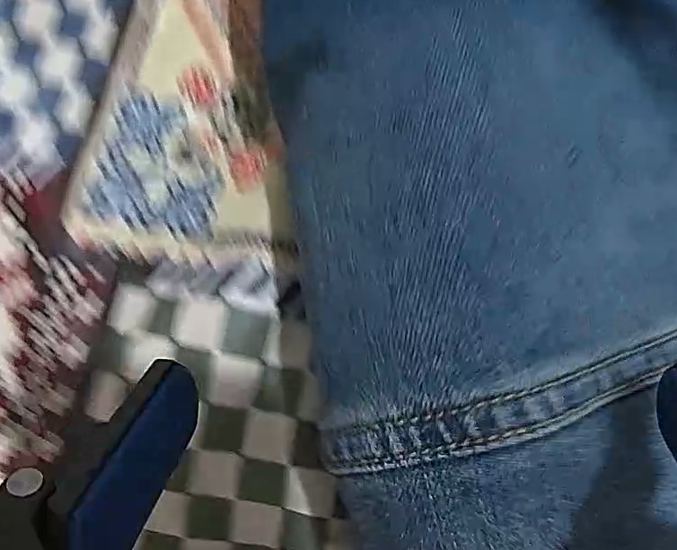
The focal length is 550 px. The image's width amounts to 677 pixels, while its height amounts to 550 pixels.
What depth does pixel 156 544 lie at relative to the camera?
0.480ft

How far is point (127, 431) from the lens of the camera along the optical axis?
0.087 m

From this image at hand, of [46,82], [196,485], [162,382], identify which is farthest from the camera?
[46,82]

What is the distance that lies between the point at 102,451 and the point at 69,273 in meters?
0.107

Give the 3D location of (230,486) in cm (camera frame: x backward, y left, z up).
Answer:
(-15.7, 3.4, -6.4)

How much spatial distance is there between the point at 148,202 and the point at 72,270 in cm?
3.6

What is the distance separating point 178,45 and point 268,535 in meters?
0.171

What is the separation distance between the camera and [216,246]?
17.7 cm

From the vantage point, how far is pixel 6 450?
148 millimetres

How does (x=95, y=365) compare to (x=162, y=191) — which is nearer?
(x=95, y=365)

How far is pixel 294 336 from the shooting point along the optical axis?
0.561 feet

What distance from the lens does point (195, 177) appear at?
189 mm

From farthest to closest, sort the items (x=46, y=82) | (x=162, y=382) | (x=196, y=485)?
(x=46, y=82) > (x=196, y=485) > (x=162, y=382)

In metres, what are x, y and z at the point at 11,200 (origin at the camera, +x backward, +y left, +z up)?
(-0.174, 0.121, 0.023)

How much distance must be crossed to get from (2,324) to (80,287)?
0.032 metres

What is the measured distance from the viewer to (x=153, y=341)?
0.540ft

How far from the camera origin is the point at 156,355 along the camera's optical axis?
16.3 centimetres

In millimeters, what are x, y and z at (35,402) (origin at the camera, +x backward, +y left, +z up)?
(-155, 98, -43)

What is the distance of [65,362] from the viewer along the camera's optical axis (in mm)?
160

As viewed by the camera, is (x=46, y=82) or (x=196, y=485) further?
(x=46, y=82)

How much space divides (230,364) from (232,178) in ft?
0.212

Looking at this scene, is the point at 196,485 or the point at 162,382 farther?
the point at 196,485

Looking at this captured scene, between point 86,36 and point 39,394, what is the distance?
127 mm
